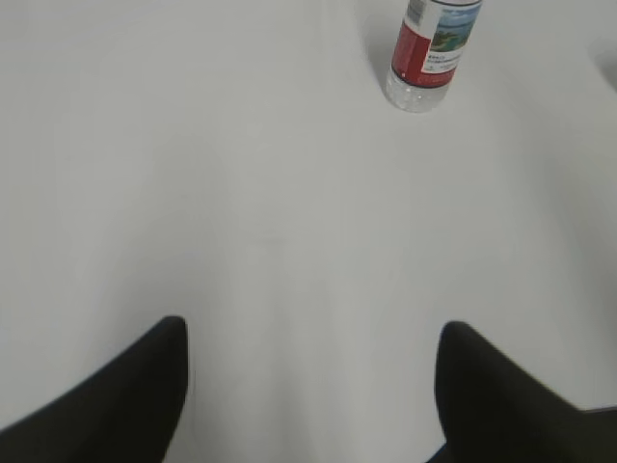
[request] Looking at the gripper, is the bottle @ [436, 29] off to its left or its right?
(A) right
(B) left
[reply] A
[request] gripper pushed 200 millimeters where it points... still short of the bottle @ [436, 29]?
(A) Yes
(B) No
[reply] A
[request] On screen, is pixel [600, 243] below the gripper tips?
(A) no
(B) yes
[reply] A
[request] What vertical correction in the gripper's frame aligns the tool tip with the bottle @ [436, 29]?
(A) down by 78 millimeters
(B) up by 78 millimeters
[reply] B
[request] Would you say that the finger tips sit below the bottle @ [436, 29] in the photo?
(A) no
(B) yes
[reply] B
